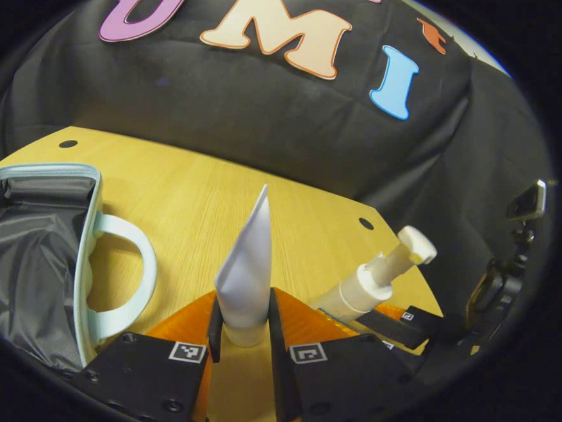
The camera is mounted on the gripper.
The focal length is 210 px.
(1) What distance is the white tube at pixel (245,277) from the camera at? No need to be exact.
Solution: approximately 9 centimetres
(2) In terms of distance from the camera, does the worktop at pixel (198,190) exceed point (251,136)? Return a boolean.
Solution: false
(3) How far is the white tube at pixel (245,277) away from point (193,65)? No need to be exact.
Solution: approximately 49 centimetres
